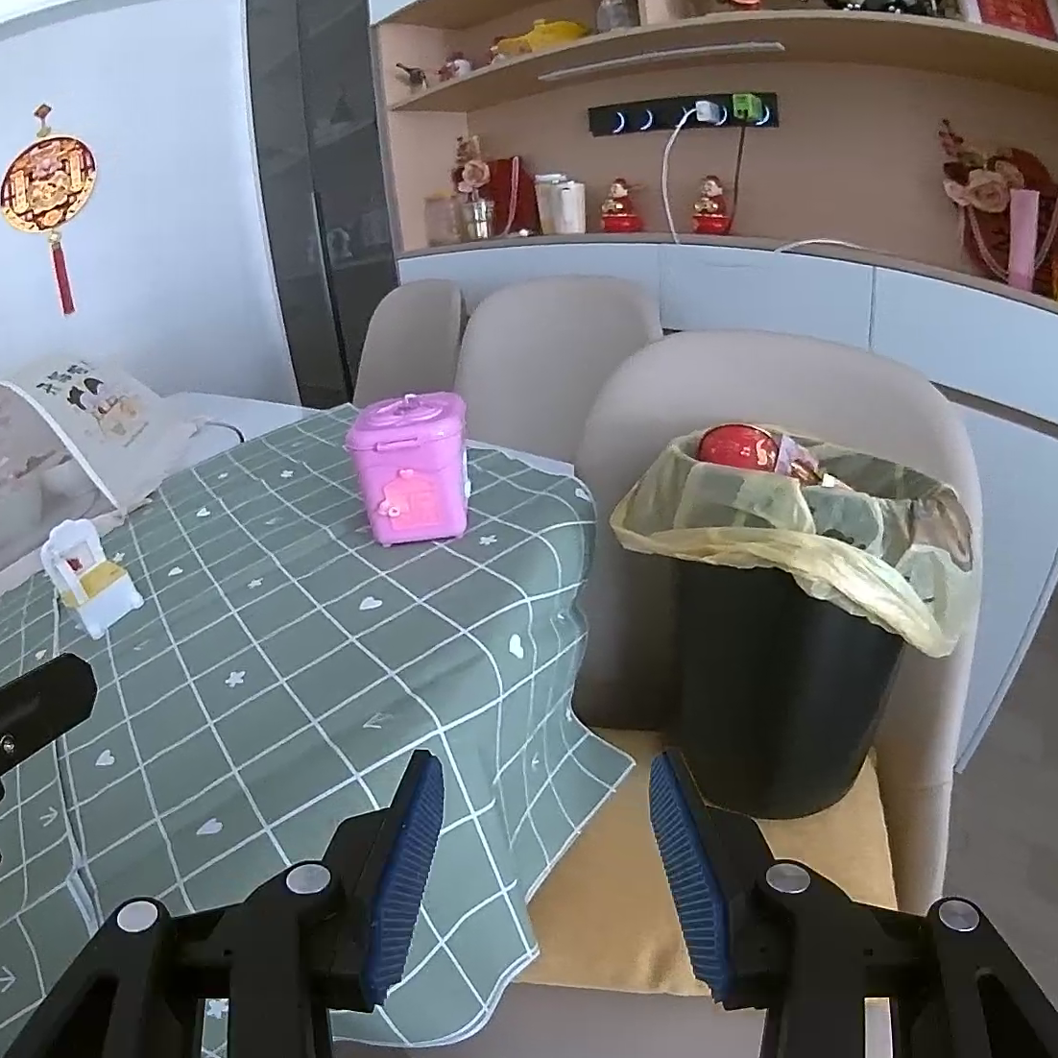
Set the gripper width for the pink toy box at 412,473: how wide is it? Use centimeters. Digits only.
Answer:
7.6
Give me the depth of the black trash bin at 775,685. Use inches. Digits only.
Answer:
14.9
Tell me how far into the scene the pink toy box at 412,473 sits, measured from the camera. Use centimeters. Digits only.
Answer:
38.5
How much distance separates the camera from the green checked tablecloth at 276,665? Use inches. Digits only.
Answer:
12.9
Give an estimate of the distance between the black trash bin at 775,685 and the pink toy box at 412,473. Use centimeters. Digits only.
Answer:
28.4
